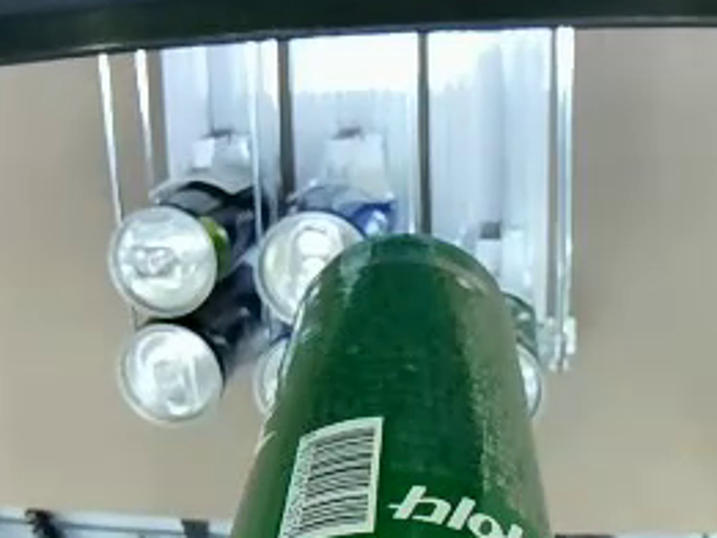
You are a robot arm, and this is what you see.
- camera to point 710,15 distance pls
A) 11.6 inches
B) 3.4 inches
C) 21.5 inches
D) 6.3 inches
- A)
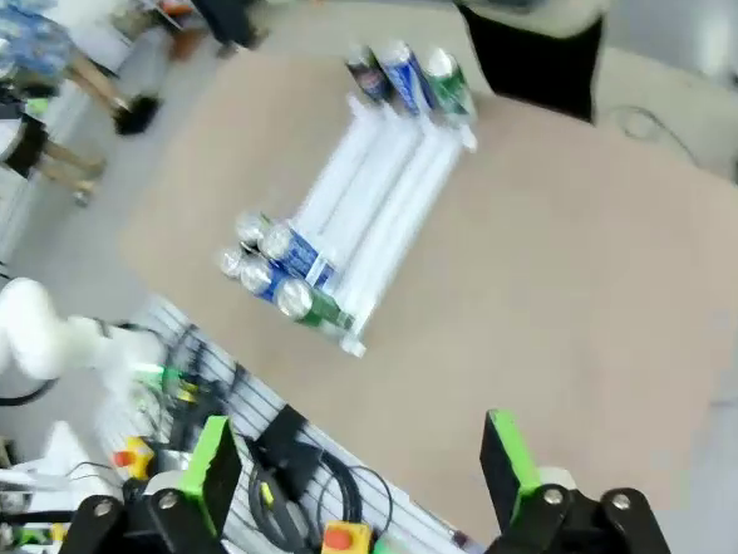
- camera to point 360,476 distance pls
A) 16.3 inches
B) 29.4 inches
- B)
